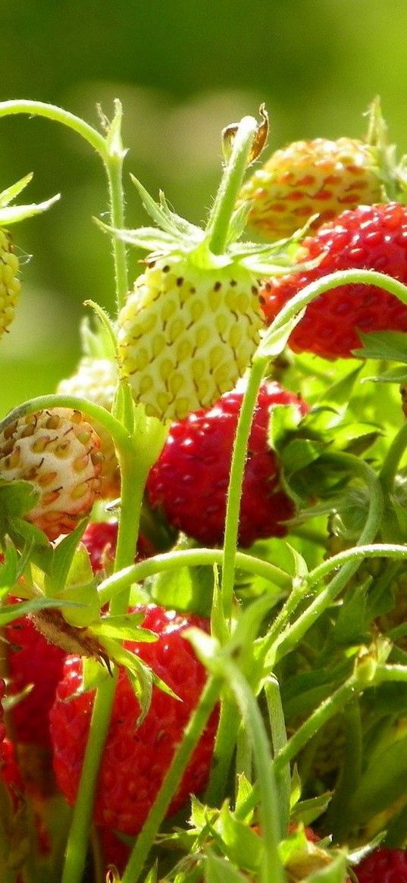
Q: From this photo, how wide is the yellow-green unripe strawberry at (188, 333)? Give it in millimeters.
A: 11 millimetres
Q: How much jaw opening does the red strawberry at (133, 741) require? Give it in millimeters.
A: 15 millimetres
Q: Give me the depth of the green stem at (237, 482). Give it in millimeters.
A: 181 millimetres
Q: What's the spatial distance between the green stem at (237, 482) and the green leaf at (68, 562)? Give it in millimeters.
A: 17 millimetres
